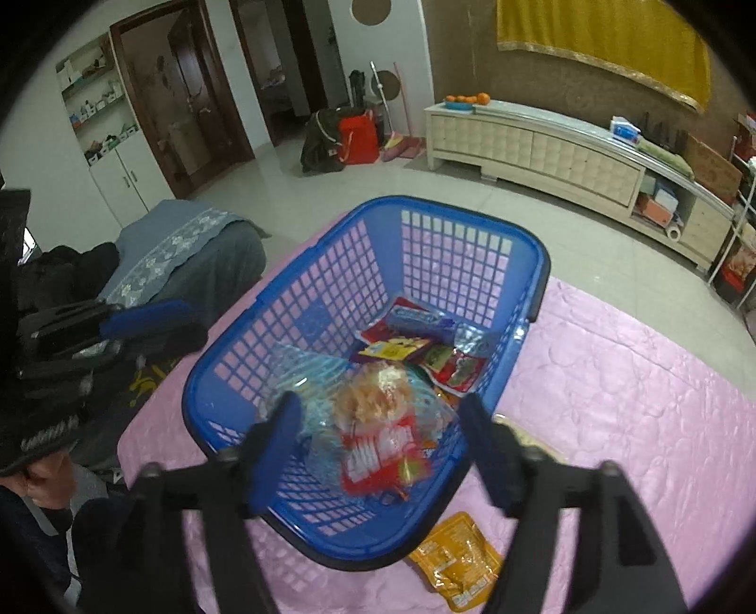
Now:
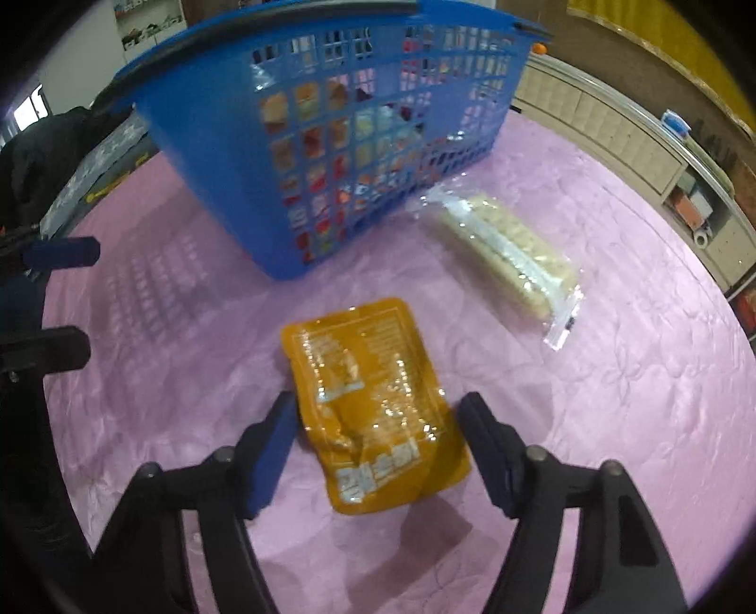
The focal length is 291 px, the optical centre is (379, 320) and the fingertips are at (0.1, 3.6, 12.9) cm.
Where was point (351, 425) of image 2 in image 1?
[455, 578]
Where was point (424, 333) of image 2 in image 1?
[480, 526]
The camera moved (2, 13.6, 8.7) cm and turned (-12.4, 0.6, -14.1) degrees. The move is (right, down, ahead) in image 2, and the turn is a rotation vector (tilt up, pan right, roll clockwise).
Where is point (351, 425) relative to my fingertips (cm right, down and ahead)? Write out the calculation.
Match in image 1: (455, 578)
Lens distortion: too large to triangulate
Estimated depth ≈ 10.7 cm
Right of the camera ≈ -1.1 cm
Down from the camera ≈ 4.1 cm
Offset = (right, down, depth) - fingertips = (-1.1, 4.1, 10.7) - (0.1, 3.6, 12.9) = (-1.2, 0.5, -2.2) cm
Between the fingers? yes
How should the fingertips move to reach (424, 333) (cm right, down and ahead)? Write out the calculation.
Match in image 1: (480, 526)
Lens distortion: too large to triangulate
Estimated depth ≈ 13.7 cm
Right of the camera = (x - centre x) × depth / focal length = (424 - 379) × 13.7 / 291 = 2.1 cm
Down from the camera = (y - centre y) × depth / focal length = (333 - 320) × 13.7 / 291 = 0.6 cm
Offset = (right, down, depth) - fingertips = (2.1, 0.6, 13.7) - (0.1, 3.6, 12.9) = (2.0, -3.0, 0.8) cm
Between the fingers? no
